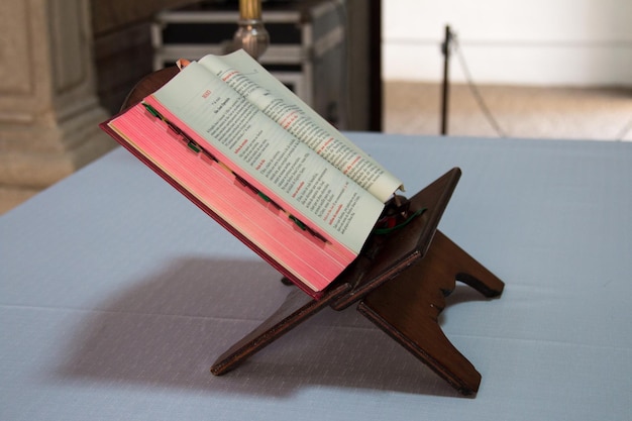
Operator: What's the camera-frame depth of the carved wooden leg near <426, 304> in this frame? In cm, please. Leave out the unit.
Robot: 152.2
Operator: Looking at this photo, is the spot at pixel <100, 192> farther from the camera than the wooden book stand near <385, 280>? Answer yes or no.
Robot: Yes
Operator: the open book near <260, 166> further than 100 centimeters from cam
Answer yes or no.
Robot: Yes
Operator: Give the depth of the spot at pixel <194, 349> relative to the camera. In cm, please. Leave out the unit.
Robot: 154.6
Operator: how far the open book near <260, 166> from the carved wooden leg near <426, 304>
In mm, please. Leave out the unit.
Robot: 229
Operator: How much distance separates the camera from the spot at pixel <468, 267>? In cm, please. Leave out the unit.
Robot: 165.5
